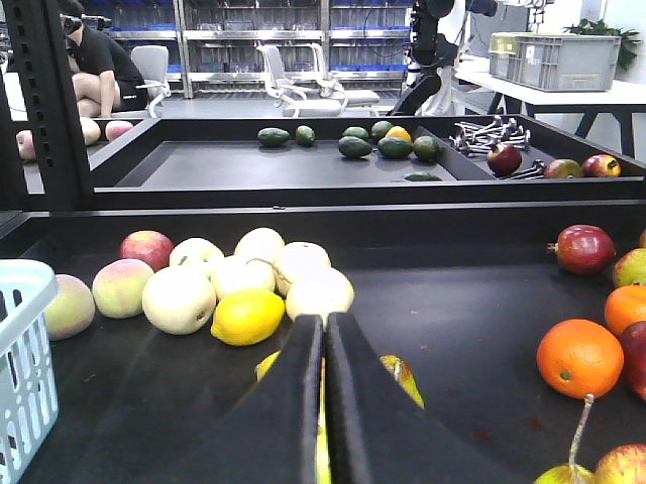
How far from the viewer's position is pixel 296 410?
7.6 cm

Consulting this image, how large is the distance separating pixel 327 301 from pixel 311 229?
0.265 m

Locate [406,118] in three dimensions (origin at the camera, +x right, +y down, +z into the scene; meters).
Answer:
(0.272, -0.347, 1.589)

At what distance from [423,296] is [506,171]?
0.632 m

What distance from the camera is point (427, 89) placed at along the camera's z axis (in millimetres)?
2459

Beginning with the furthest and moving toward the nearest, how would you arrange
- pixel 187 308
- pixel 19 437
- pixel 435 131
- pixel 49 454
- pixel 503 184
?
pixel 435 131 → pixel 503 184 → pixel 187 308 → pixel 49 454 → pixel 19 437

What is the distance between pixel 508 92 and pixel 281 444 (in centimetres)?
239.2

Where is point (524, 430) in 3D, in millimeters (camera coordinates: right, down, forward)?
(192, 192, 474)

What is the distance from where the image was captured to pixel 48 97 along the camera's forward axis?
777 mm

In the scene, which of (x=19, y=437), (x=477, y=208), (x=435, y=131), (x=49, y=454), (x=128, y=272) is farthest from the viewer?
(x=435, y=131)

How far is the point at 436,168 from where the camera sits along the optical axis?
4.265 ft

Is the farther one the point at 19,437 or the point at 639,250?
the point at 639,250

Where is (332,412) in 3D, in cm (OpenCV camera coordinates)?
(0.2, 3.7, 9.9)

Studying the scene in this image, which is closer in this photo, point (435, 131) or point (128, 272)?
point (128, 272)

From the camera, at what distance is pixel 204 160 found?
1.370m

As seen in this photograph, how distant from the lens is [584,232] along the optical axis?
2.429ft

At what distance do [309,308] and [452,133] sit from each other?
46.31 inches

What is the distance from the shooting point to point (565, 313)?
26.13 inches

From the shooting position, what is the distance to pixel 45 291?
1.385 ft

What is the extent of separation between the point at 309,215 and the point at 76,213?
0.382 metres

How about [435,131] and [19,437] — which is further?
[435,131]

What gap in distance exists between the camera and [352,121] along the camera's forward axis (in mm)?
1588

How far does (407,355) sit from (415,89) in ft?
6.843
